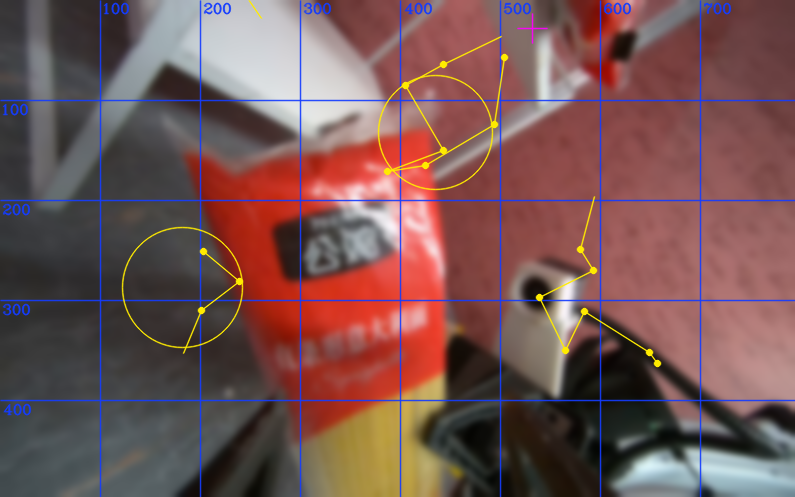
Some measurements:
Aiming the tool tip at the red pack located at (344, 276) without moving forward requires 0.7 inches left and 1.3 inches up.
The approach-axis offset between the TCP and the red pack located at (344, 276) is 1.0 inches.
